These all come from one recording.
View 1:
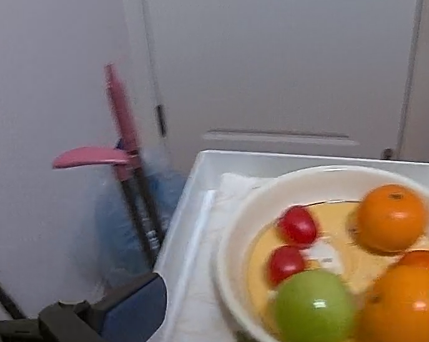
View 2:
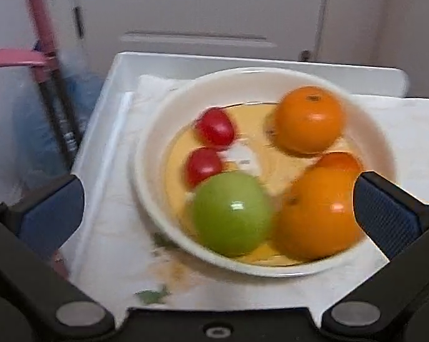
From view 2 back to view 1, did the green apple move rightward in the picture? Yes.
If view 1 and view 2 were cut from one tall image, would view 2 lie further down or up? Down.
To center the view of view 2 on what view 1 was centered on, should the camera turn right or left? Left.
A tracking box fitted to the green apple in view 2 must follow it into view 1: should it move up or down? Down.
